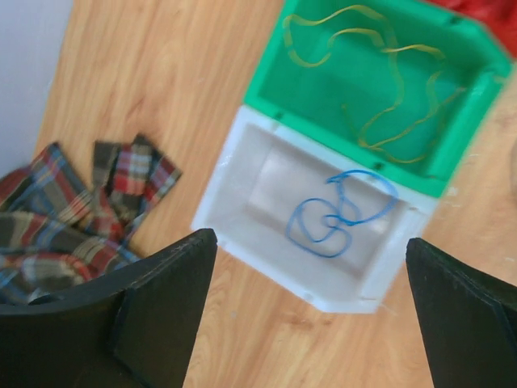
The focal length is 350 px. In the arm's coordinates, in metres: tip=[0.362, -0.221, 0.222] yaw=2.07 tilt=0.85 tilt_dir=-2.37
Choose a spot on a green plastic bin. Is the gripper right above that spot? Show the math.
Green plastic bin: pixel (323, 99)
Where the gripper would land: (374, 205)
Gap right in the image ≈ -0.051 m
Gap up in the image ≈ 0.103 m
Image right, in the arm's axes = (cos(yaw), sin(yaw)) = (cos(2.07), sin(2.07)) = (-0.479, 0.878)
Image up, in the arm's axes = (-sin(yaw), cos(yaw)) = (-0.878, -0.479)
Move = gap right × image right + gap up × image up = -0.051 × (-0.479, 0.878) + 0.103 × (-0.878, -0.479) = (-0.066, -0.094) m
Target = tip + move = (0.362, -0.221) + (-0.066, -0.094) = (0.296, -0.315) m
Distance to move = √((-0.066)² + (-0.094)²) = 0.115 m
Lined up (within 0.02 m)? 0.115 ≥ 0.02, so no
